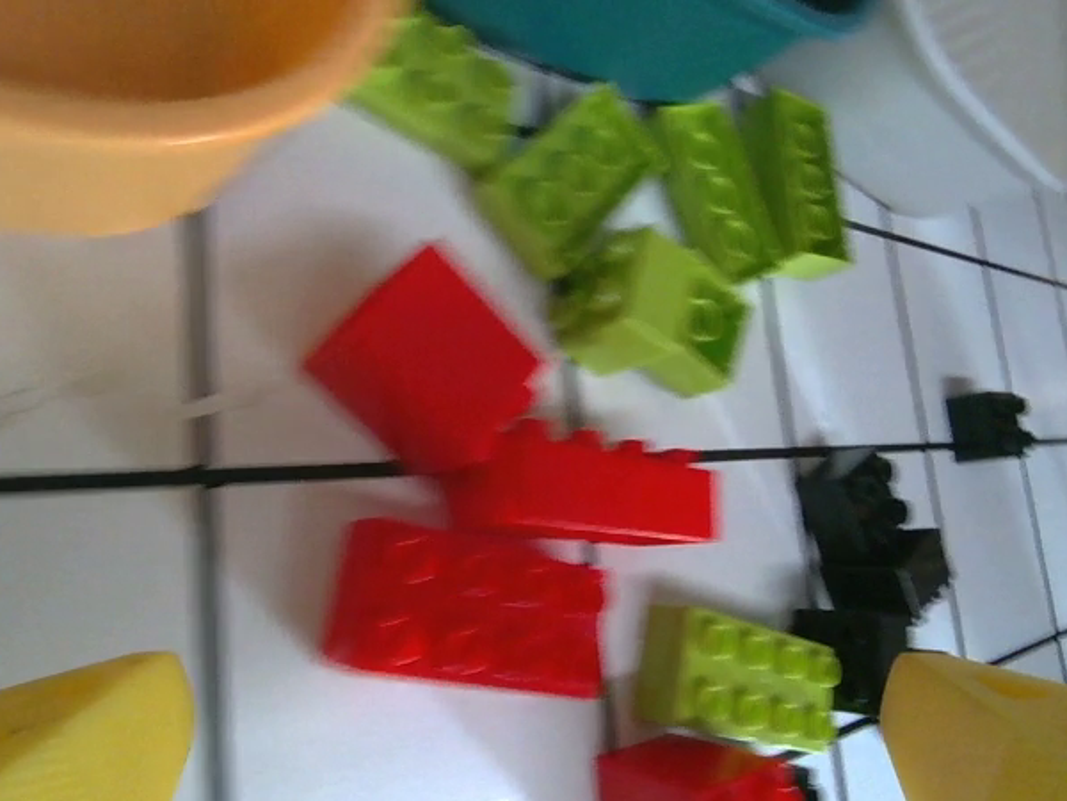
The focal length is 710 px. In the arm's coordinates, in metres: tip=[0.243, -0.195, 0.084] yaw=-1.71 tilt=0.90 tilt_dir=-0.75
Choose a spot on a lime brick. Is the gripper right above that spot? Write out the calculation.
Lime brick: at (742, 675)
Going straight down, the gripper lands at: (368, 658)
Gap right in the picture ≈ 0.110 m
Gap up in the picture ≈ -0.009 m
Picture right, in the arm's axes = (cos(yaw), sin(yaw)) = (cos(-1.71), sin(-1.71)) = (-0.139, -0.990)
Picture up, in the arm's axes = (-sin(yaw), cos(yaw)) = (0.990, -0.139)
Move = gap right · picture right + gap up · picture up = 0.110 · (-0.139, -0.990) + (-0.009) · (0.990, -0.139) = (-0.024, -0.108) m
Target = tip + move = (0.243, -0.195) + (-0.024, -0.108) = (0.219, -0.303) m
Length of the move = √((-0.024)² + (-0.108)²) = 0.111 m
Lined up (within 0.02 m)? 0.111 ≥ 0.02, so no
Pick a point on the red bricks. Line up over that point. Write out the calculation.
Red bricks: at (466, 606)
Going straight down, the gripper lands at: (368, 658)
Gap right in the picture ≈ 0.021 m
Gap up in the picture ≈ 0.010 m
Picture right, in the arm's axes = (cos(yaw), sin(yaw)) = (cos(-1.71), sin(-1.71)) = (-0.139, -0.990)
Picture up, in the arm's axes = (-sin(yaw), cos(yaw)) = (0.990, -0.139)
Move = gap right · picture right + gap up · picture up = 0.021 · (-0.139, -0.990) + 0.010 · (0.990, -0.139) = (0.007, -0.022) m
Target = tip + move = (0.243, -0.195) + (0.007, -0.022) = (0.250, -0.217) m
Length of the move = √(0.007² + (-0.022)²) = 0.023 m
Lined up already (within 0.02 m)? 0.023 ≥ 0.02, so no
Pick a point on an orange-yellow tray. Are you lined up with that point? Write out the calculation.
Orange-yellow tray: at (120, 107)
Going straight down, the gripper lands at: (368, 658)
Gap right in the picture ≈ -0.056 m
Gap up in the picture ≈ 0.070 m
Picture right, in the arm's axes = (cos(yaw), sin(yaw)) = (cos(-1.71), sin(-1.71)) = (-0.139, -0.990)
Picture up, in the arm's axes = (-sin(yaw), cos(yaw)) = (0.990, -0.139)
Move = gap right · picture right + gap up · picture up = -0.056 · (-0.139, -0.990) + 0.070 · (0.990, -0.139) = (0.077, 0.046) m
Target = tip + move = (0.243, -0.195) + (0.077, 0.046) = (0.320, -0.149) m
Length of the move = √(0.077² + 0.046²) = 0.090 m
Lined up (within 0.02 m)? 0.090 ≥ 0.02, so no
